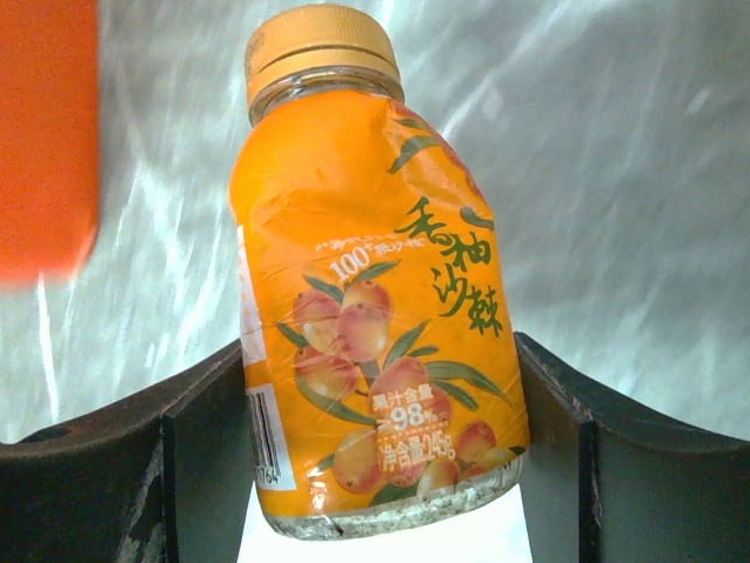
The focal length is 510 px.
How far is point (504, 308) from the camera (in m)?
0.114
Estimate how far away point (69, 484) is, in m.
0.060
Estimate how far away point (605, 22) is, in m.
0.199
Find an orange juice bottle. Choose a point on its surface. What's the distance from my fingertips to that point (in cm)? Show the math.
Where the fingertips would meet: pixel (391, 343), depth ~ 14.9 cm
Orange juice bottle: pixel (386, 391), depth ~ 9.5 cm
Forward = object depth - fingertip depth = 9.5 - 14.9 = -5.4 cm
Right of the fingertips ~ 0.1 cm
Down from the fingertips ~ 0.2 cm
Distance = sqrt(forward**2 + right**2 + down**2) = sqrt((-5.4)**2 + 0.1**2 + 0.2**2) = 5.4 cm
